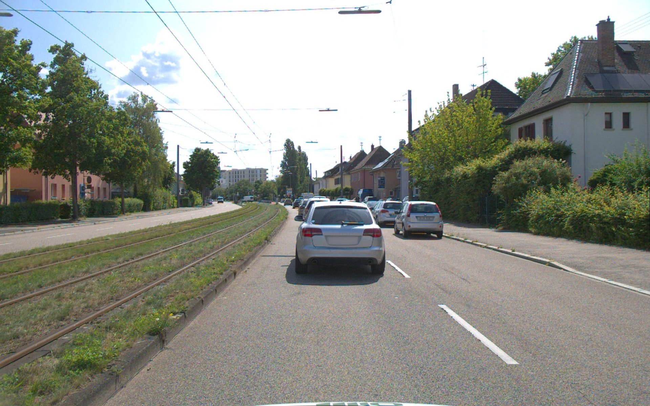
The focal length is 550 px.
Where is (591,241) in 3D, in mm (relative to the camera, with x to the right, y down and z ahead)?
(8710, 1324, 18204)

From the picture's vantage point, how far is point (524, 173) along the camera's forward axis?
26512mm

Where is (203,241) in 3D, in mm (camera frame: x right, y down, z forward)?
(-4105, 1279, 17701)

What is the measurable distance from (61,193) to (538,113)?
4500 cm

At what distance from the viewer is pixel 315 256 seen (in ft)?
33.3

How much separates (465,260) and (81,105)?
1372 inches

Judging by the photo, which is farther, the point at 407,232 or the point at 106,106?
the point at 106,106

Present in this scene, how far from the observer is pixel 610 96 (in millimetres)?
31398

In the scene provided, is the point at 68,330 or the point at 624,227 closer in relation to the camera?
the point at 68,330

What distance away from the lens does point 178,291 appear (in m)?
8.18

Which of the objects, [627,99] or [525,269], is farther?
[627,99]

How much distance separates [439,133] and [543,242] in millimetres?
21222

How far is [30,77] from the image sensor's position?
3066cm

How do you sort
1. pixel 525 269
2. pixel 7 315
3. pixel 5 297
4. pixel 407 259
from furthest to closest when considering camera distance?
1. pixel 407 259
2. pixel 525 269
3. pixel 5 297
4. pixel 7 315

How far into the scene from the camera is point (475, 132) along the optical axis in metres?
39.9

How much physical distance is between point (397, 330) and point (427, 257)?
8366 mm

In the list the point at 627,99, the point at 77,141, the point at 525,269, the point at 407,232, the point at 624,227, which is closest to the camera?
the point at 525,269

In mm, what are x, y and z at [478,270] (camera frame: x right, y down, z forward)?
(3271, 1496, 12047)

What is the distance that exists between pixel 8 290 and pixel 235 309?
3.45m

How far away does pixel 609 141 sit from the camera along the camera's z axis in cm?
3192

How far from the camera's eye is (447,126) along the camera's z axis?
44740 millimetres

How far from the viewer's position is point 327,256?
1008cm

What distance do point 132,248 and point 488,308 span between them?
1060 cm
